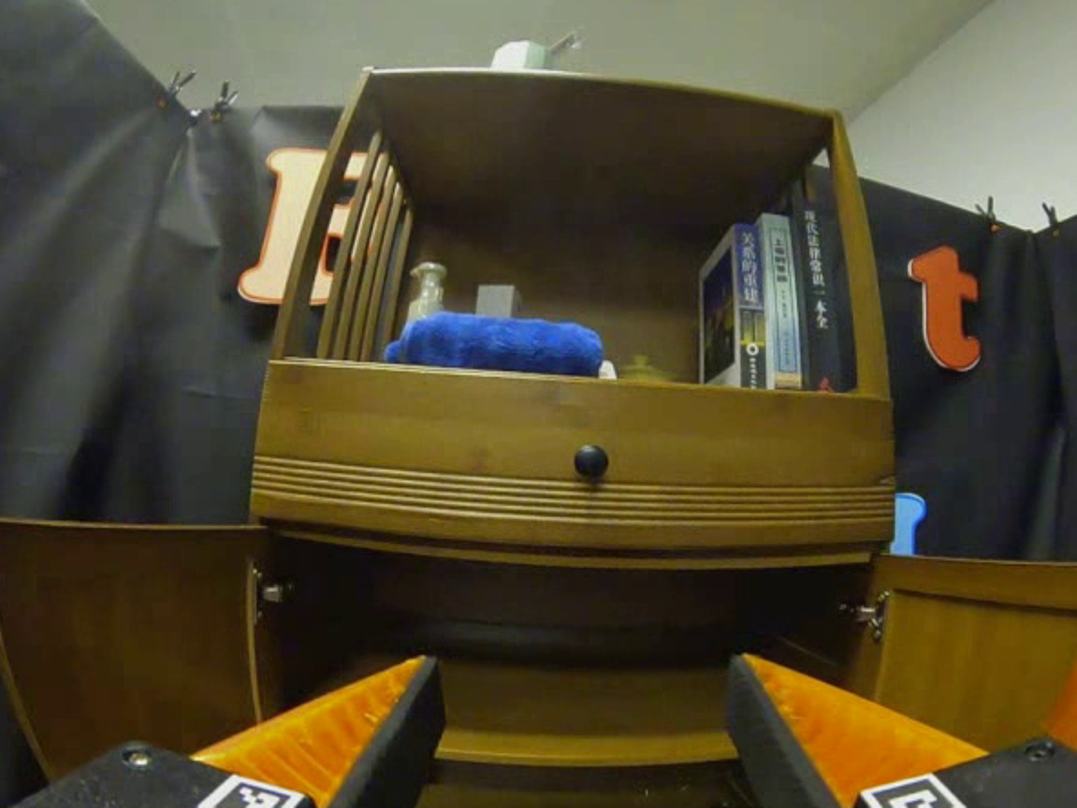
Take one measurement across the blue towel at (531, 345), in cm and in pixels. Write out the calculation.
Real size ~ 17.1 cm
Endpoints: (400, 336), (602, 350)
Apparent size = sqrt((602 - 400)**2 + (350 - 336)**2) = 202 px
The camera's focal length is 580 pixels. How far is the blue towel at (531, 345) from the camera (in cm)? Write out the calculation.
Depth = focal length * real size / apparent size = 580 * 17.1 / 202 = 49.1 cm
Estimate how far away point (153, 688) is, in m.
0.24
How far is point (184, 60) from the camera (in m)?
0.78
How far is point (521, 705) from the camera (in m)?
0.52
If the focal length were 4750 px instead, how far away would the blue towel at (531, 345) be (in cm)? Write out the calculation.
Depth = focal length * real size / apparent size = 4750 * 17.1 / 202 = 402.1 cm
